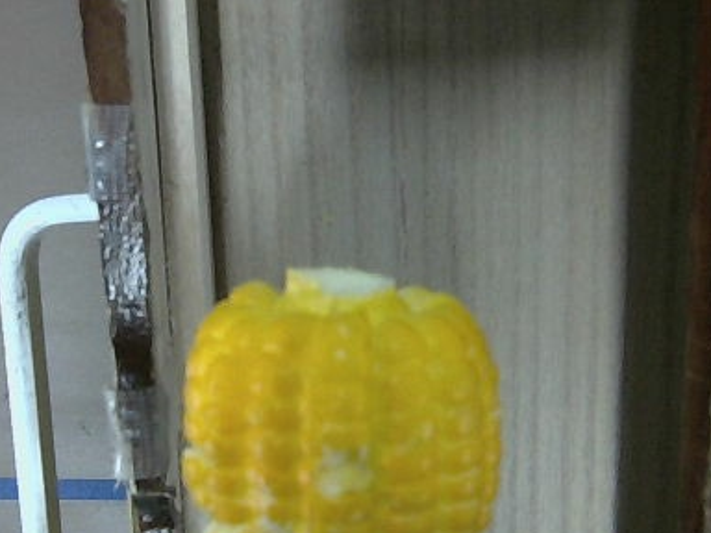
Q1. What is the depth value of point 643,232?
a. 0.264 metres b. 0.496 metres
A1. a

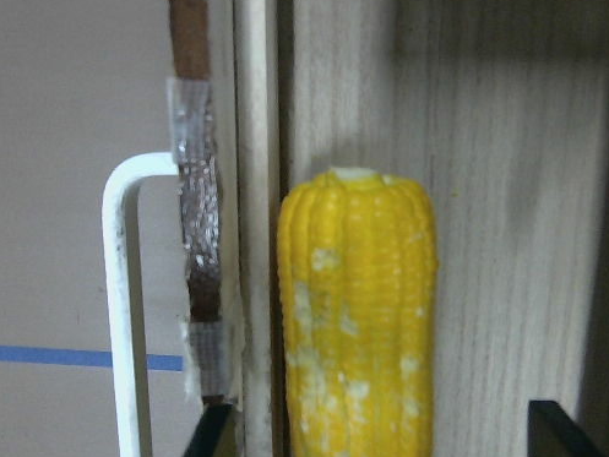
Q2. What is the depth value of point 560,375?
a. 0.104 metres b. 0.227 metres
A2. b

